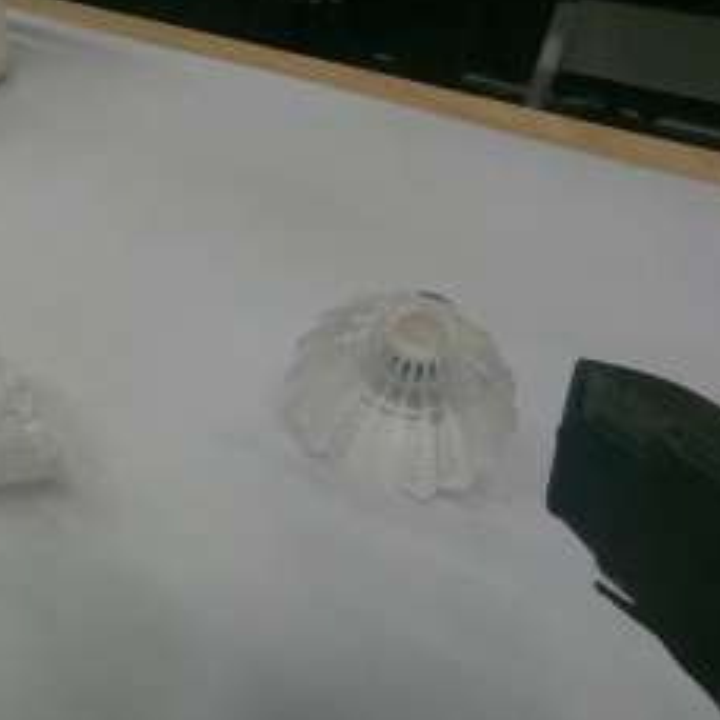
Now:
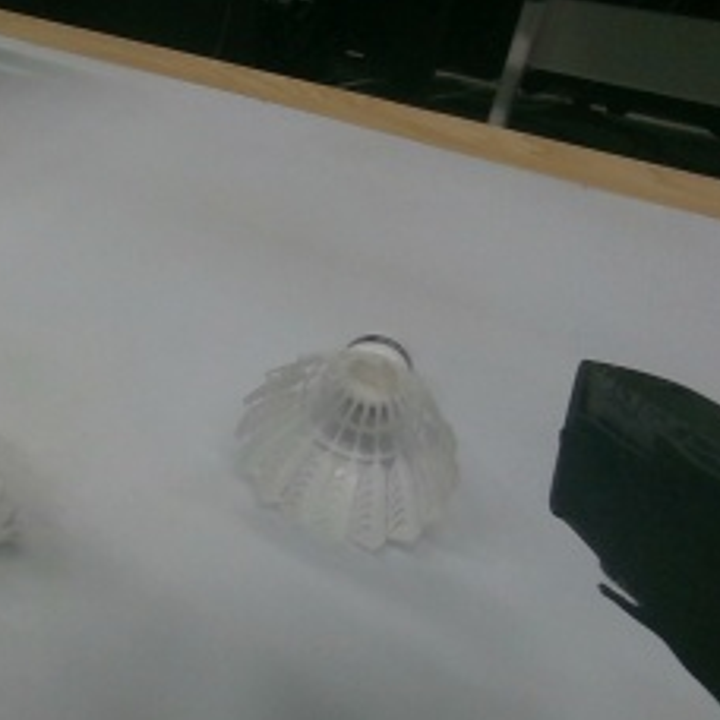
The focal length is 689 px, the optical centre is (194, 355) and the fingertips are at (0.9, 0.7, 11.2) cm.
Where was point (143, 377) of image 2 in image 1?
[188, 329]
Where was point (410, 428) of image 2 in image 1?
[461, 380]
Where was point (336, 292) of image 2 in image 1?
[381, 253]
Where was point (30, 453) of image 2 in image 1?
[74, 399]
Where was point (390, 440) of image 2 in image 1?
[438, 395]
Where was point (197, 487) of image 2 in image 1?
[244, 434]
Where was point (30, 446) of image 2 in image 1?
[74, 393]
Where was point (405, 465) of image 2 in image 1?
[455, 418]
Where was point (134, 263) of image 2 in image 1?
[175, 224]
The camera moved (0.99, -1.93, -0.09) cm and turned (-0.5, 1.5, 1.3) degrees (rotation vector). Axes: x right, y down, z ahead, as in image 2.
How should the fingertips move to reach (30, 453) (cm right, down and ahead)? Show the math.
In image 1: (74, 399)
Lens distortion: small
Without the rotation = (74, 399) rotated by (0.5, -1.5, -1.3) degrees = (56, 396)
Parallax in y = 396 − 453 = -57 px
Pixels from centre = 396 − 355 = 41 px
Depth = (focal length × move down − pixels from centre × move ahead) / parallax = (689 × (-1.93) − 41 × (-0.09)) / (-57) = (-1329.77 − (-3.69)) / (-57) = -1326.08 / (-57) = 23.3 cm
Right of the camera = (x − centre x) × depth / focal length = (30 − 194) × 23.3 / 689 = -5.5 cm
Down from the camera = (y − centre y) × depth / focal length = (453 − 355) × 23.3 / 689 = 3.3 cm
From the fingertips = (right, down, depth) − fingertips = (-5.5, 3.3, 23.3) − (0.9, 0.7, 11.2) = (-6.4, 2.6, 12.1) cm
Would the fingertips close on that exact spot? no
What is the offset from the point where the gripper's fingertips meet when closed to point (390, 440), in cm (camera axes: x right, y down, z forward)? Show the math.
In image 1: (438, 395)
Lens distortion: small
Without the rotation = (438, 395) rotated by (0.5, -1.5, -1.3) degrees = (419, 383)
Parallax in y = 383 − 440 = -57 px
Pixels from centre = 383 − 355 = 28 px
Depth = (focal length × move down − pixels from centre × move ahead) / parallax = (689 × (-1.93) − 28 × (-0.09)) / (-57) = (-1329.77 − (-2.52)) / (-57) = -1327.25 / (-57) = 23.3 cm
Right of the camera = (x − centre x) × depth / focal length = (390 − 194) × 23.3 / 689 = 6.6 cm
Down from the camera = (y − centre y) × depth / focal length = (440 − 355) × 23.3 / 689 = 2.9 cm
From the fingertips = (right, down, depth) − fingertips = (6.6, 2.9, 23.3) − (0.9, 0.7, 11.2) = (5.7, 2.2, 12.1) cm
Would the fingertips close on that exact spot? no
